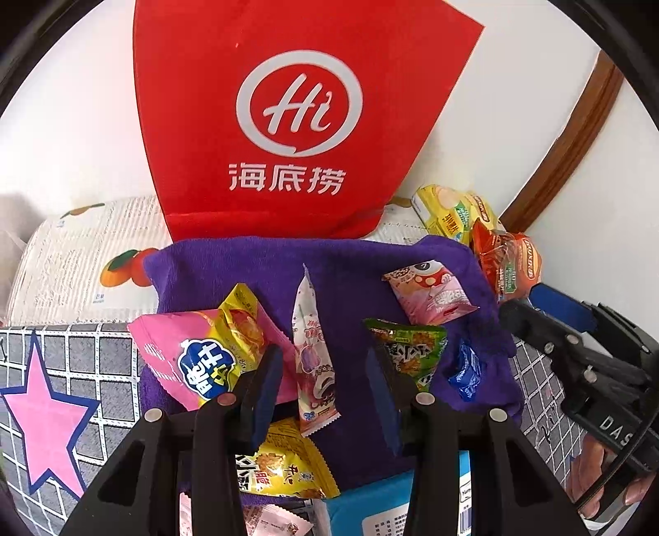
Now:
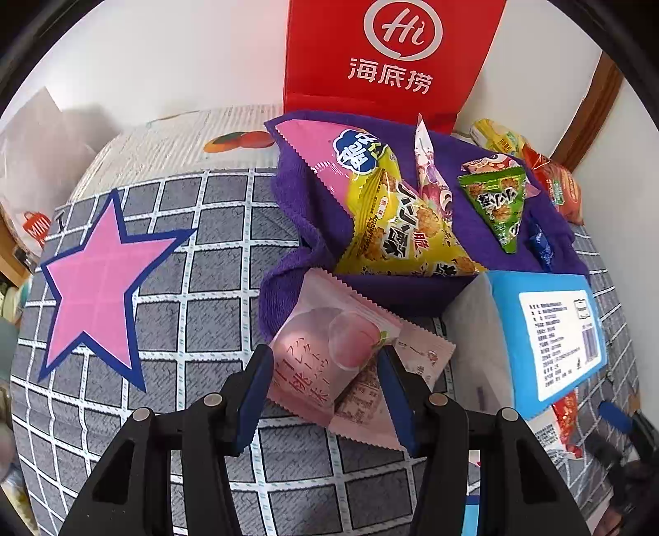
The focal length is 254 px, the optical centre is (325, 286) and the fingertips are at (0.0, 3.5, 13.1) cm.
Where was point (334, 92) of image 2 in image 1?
[217, 206]
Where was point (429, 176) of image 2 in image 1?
[303, 363]
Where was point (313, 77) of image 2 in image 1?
[188, 195]
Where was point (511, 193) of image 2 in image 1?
[424, 349]
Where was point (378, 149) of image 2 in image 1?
[223, 372]
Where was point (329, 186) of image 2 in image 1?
[183, 404]
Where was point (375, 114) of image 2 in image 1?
[270, 230]
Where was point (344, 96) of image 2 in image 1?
[230, 210]
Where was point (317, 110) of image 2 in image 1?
[199, 237]
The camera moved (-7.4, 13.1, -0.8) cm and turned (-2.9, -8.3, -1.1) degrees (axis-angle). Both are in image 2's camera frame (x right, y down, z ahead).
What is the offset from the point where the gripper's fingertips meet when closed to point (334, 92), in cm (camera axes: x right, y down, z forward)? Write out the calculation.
In image 1: (217, 206)
Lens distortion: too large to triangulate
Estimated depth ≈ 21.7 cm
Right of the camera ≈ 1.0 cm
Down from the camera ≈ -21.2 cm
Offset = (right, down, depth) - fingertips = (1.0, -21.2, 21.7) - (0.0, 3.5, 13.1) = (1.0, -24.7, 8.6) cm
Between the fingers? no
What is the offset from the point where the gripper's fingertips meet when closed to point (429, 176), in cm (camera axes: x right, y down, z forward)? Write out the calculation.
In image 1: (303, 363)
Lens distortion: too large to triangulate
Estimated depth ≈ 17.8 cm
Right of the camera ≈ 8.4 cm
Down from the camera ≈ -8.9 cm
Offset = (right, down, depth) - fingertips = (8.4, -8.9, 17.8) - (0.0, 3.5, 13.1) = (8.4, -12.4, 4.7) cm
Between the fingers? no
